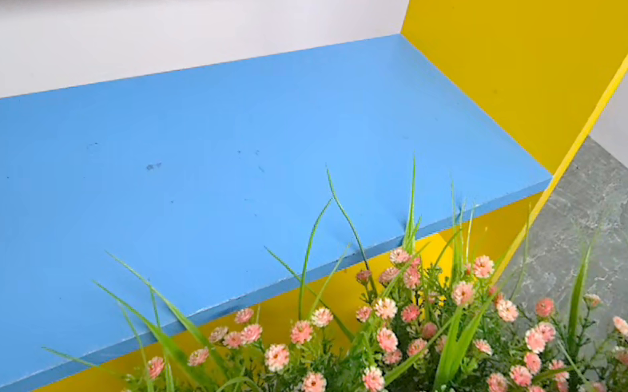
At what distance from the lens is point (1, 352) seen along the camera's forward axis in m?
0.24

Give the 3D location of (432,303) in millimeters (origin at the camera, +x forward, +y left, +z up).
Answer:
(272, -61, -52)

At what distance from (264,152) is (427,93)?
16.3cm

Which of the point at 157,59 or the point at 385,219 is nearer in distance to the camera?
the point at 385,219

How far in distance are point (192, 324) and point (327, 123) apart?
0.627ft

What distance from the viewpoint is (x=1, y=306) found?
260mm

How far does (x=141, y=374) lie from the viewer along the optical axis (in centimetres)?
23.2

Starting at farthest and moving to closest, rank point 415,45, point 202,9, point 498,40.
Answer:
point 202,9 → point 415,45 → point 498,40

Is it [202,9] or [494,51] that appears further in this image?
[202,9]

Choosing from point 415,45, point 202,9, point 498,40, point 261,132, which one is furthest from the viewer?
point 202,9

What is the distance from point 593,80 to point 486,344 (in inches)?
7.72

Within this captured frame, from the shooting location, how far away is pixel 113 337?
0.26 metres

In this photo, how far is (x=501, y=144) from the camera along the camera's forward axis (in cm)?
42.3

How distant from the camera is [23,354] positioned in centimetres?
24.5

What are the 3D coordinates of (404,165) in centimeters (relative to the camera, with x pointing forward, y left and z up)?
(38.6, -6.5, 1.9)

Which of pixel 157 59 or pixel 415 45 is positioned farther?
pixel 157 59

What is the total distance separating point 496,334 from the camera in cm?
28.2

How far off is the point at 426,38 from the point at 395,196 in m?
0.19

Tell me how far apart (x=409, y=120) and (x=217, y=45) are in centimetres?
30.9

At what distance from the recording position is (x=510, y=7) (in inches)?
16.05

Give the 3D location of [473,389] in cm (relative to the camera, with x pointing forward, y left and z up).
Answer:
(27.9, -8.5, -9.6)

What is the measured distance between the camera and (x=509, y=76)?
16.54 inches

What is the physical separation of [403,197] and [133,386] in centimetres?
20.6
